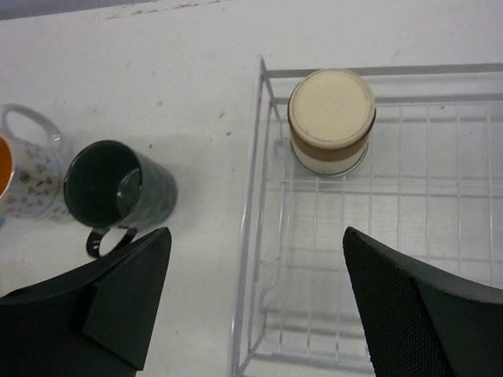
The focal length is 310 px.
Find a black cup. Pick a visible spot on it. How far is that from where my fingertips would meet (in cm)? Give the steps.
Where the fingertips would meet: pixel (254, 230), depth ≈ 14.9 cm
Black cup: pixel (115, 188), depth ≈ 38.1 cm
Ahead = object depth - fingertip depth = 38.1 - 14.9 = 23.2 cm
Right of the fingertips ≈ -17.4 cm
Down from the fingertips ≈ -2.4 cm
Total distance = √(ahead² + right² + down²) = √(23.2² + (-17.4)² + (-2.4)²) = 29.1 cm
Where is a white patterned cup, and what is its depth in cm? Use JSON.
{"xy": [32, 168], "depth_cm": 31.2}
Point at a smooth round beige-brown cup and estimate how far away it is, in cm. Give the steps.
Position in the image: (331, 104)
Opposite edges: (289, 122), (373, 122)
Span in the image = 373 - 289 = 84 px
Actual span ≈ 6.2 cm
Distance from the camera = focal length · actual span / span in the image = 310 · 6.2 / 84 = 22.9 cm
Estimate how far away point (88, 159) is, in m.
0.326
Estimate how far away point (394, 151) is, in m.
0.344
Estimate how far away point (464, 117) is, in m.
0.336
